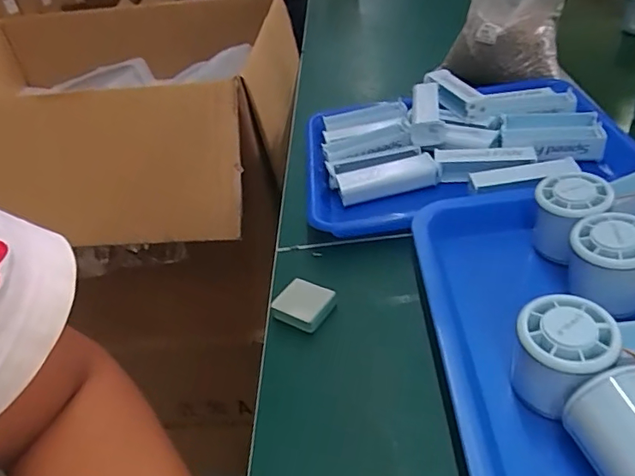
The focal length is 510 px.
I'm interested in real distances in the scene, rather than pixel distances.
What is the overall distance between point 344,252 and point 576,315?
0.229 metres

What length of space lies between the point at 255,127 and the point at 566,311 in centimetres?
41.6

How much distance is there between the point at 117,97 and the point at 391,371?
1.367 ft

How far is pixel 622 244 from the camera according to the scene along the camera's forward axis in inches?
12.97

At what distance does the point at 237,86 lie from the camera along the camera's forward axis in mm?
573

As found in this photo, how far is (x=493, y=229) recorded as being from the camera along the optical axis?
1.460 feet

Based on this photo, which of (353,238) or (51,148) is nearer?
(353,238)

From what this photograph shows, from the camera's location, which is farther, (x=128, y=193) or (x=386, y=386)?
(x=128, y=193)

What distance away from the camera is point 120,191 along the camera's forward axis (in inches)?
22.94

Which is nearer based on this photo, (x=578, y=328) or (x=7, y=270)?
(x=7, y=270)

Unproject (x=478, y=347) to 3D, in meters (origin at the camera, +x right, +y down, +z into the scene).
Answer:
(0.147, 0.100, 0.451)

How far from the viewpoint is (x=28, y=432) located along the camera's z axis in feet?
0.953

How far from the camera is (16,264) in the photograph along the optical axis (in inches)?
10.35

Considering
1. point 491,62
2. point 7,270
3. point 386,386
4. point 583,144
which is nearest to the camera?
point 7,270

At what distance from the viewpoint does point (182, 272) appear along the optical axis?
73.1 centimetres

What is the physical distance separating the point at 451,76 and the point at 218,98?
27.6cm

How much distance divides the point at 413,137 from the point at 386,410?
32.0cm

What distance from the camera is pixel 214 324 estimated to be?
790 millimetres

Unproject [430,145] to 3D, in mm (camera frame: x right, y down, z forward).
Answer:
(125, -103, 552)

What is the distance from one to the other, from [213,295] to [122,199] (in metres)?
0.225

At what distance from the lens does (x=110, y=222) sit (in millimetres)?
596

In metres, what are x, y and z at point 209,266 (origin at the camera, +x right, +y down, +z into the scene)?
(-0.149, 0.040, 0.721)

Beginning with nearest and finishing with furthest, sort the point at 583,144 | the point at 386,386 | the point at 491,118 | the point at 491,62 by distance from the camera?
the point at 386,386 < the point at 583,144 < the point at 491,118 < the point at 491,62
